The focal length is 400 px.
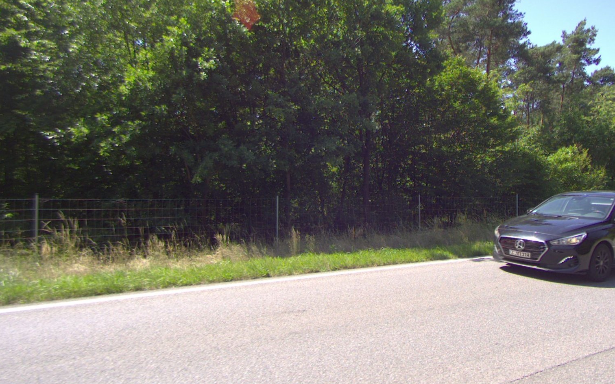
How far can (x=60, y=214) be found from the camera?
1376 cm

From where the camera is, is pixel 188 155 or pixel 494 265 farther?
pixel 188 155

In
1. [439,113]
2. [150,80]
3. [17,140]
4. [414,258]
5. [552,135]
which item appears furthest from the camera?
[552,135]

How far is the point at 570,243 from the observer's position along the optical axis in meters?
7.23

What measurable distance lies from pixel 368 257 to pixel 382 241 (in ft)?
8.46

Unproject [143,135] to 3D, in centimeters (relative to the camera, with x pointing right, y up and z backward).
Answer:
(-553, 187, -1406)

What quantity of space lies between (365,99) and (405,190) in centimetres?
1083

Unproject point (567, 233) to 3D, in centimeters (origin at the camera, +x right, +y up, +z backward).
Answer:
(495, -77, -727)

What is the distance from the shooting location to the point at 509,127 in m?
20.4

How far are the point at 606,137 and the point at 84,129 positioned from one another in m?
33.6

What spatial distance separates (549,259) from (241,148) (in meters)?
7.47

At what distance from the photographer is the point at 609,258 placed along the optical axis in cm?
678

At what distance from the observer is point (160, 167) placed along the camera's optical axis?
549 inches

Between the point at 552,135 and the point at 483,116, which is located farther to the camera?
the point at 552,135

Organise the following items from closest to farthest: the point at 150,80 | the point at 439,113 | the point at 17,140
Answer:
the point at 150,80, the point at 17,140, the point at 439,113

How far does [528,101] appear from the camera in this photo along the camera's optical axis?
1593 inches

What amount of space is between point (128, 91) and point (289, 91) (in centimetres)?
456

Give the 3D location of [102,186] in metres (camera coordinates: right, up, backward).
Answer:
(-6.61, 0.17, -13.54)

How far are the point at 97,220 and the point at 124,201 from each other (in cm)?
108

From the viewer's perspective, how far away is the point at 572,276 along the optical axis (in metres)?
6.43

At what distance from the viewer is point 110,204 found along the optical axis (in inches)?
506

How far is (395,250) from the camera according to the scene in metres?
8.49

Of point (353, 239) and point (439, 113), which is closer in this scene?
point (353, 239)
